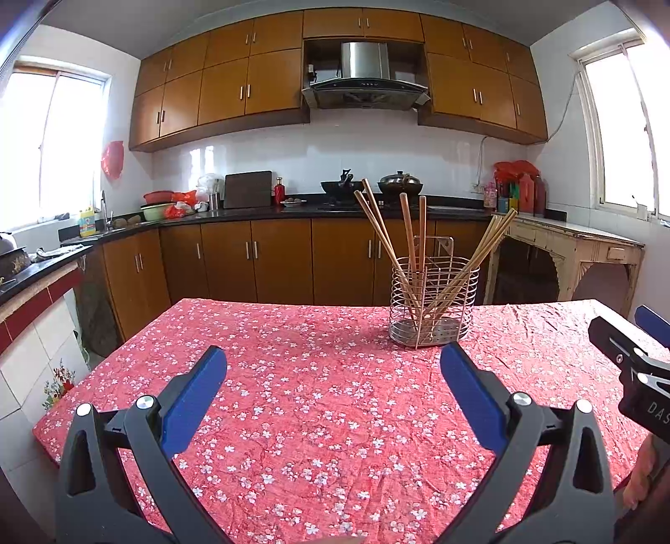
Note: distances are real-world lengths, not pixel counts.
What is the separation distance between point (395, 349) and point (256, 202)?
1852 mm

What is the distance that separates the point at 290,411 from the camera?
0.876 ft

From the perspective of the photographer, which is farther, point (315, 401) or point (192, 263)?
point (192, 263)

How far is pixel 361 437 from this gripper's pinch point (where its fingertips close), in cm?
17.3

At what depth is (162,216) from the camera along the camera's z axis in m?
1.772

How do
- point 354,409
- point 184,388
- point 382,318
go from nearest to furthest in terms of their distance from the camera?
point 184,388
point 354,409
point 382,318

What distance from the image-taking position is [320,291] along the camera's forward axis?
5.358 feet

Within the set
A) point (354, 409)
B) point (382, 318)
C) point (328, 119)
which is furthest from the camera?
point (328, 119)

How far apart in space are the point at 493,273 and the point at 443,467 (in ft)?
5.165

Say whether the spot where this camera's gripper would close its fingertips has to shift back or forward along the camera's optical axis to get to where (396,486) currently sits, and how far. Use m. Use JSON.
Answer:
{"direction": "forward", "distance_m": 0.037}

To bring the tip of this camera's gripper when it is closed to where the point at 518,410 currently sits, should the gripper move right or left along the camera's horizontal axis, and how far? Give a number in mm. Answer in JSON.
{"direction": "right", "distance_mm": 56}

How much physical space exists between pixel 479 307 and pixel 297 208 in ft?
4.560

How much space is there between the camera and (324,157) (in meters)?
1.919

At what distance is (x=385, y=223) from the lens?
1.489 metres

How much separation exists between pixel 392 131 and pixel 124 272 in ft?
7.193

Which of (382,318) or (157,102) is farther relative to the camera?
(157,102)

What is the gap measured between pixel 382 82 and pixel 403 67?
2.140 ft

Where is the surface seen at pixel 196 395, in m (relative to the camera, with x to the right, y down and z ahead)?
(-0.051, 0.046, 0.078)

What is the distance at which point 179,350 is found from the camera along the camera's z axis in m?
0.366

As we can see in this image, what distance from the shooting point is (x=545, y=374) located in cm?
27.5

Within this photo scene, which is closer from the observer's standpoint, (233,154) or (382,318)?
(382,318)

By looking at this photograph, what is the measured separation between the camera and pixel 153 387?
0.879ft

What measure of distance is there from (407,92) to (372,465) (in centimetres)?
190.1

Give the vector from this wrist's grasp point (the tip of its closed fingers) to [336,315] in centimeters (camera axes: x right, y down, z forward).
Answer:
(0.3, 5.2, 37.7)

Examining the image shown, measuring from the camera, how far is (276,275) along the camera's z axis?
1.608 metres

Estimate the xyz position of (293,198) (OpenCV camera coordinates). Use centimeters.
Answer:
(-32.4, -58.5, 198.5)

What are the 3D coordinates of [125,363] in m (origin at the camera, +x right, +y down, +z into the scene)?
(-0.343, 0.150, 0.301)
